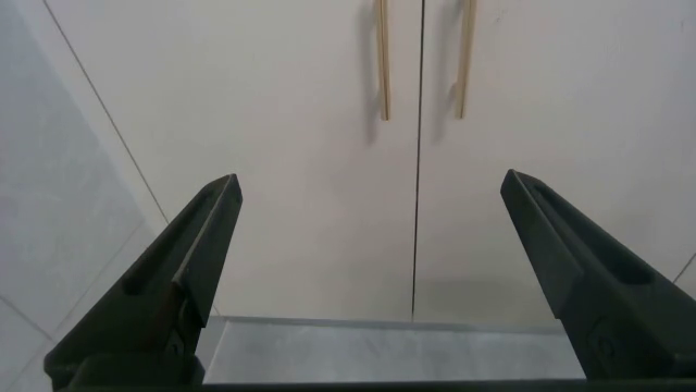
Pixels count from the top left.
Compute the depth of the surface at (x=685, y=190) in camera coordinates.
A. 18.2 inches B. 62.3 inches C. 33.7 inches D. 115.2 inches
A. 18.2 inches
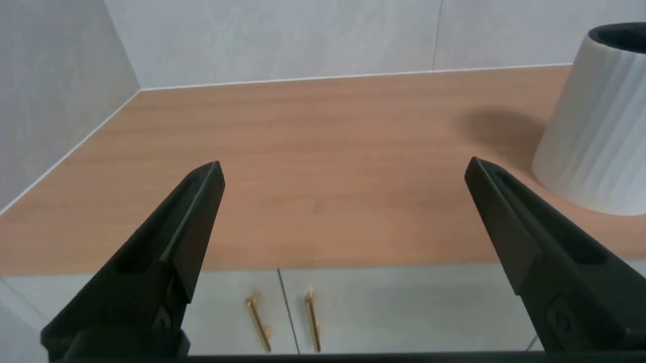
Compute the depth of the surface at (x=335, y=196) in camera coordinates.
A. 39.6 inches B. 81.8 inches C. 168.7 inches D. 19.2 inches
D. 19.2 inches
